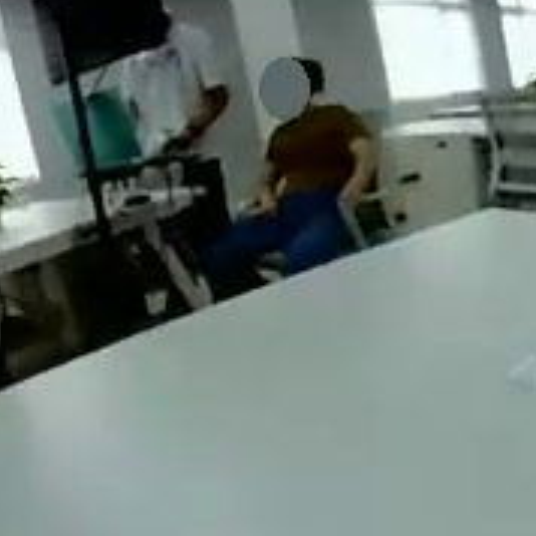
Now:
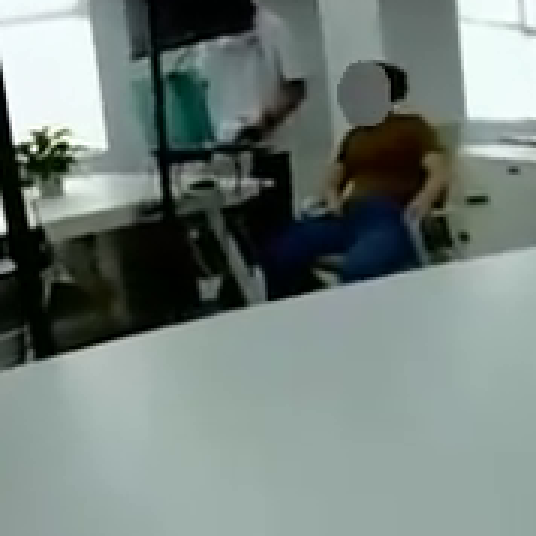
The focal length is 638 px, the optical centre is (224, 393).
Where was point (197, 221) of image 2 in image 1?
[135, 236]
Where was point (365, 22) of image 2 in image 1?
[279, 19]
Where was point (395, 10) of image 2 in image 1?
[308, 3]
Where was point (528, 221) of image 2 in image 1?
[462, 192]
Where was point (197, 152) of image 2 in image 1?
[126, 169]
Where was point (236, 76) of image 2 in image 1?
[157, 89]
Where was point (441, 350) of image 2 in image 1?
[381, 328]
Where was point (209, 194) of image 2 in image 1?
[143, 208]
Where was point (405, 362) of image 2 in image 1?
[347, 345]
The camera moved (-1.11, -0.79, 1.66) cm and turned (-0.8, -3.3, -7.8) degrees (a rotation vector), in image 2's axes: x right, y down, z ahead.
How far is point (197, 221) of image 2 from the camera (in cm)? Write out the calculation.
Same point in image 1: (135, 236)
Lens distortion: small
Without the rotation = (135, 236) rotated by (0.8, 3.3, 7.8) degrees = (194, 219)
Disparity in x = 194 − 197 = -3 px, too small to triangulate
Depth by eye ≈ 237.4 cm
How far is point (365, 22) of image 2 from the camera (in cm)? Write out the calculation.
Same point in image 1: (279, 19)
Lens distortion: too large to triangulate
Depth by eye ≈ 342.7 cm
